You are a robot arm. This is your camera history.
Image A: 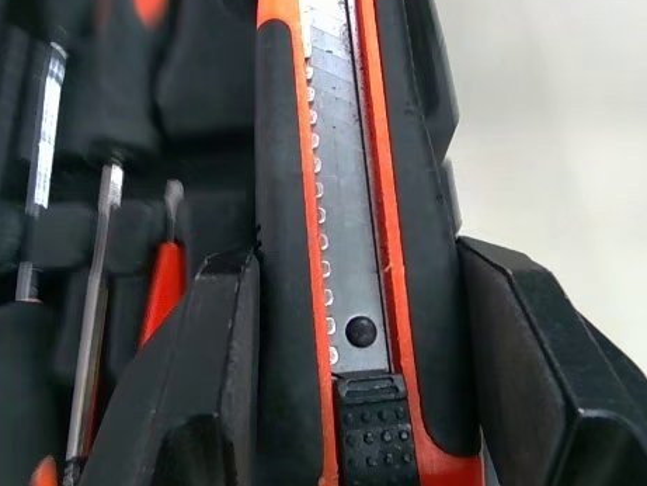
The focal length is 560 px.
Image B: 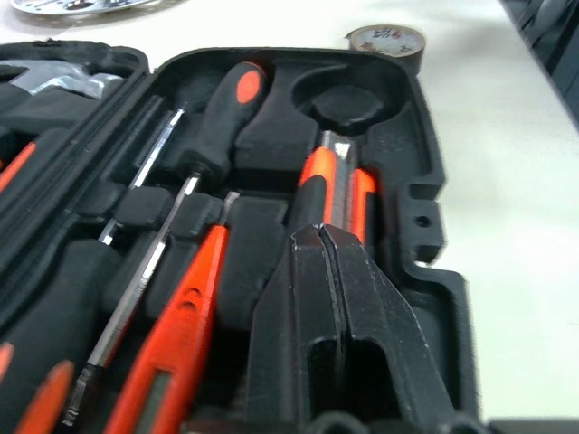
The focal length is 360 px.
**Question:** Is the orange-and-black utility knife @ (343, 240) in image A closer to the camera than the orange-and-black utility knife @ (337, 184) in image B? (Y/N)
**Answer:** Y

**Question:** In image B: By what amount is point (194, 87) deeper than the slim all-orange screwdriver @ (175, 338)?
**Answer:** Roughly 96 mm

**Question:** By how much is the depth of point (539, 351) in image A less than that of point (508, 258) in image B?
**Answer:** 62 mm

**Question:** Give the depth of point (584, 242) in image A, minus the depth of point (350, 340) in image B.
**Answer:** 84 mm

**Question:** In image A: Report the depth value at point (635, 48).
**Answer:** Roughly 161 mm

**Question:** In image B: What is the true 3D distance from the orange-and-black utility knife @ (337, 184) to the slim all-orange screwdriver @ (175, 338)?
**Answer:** Roughly 73 mm

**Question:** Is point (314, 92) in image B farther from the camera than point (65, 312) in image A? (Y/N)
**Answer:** Y

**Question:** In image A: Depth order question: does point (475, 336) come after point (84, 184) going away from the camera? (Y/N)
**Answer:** N

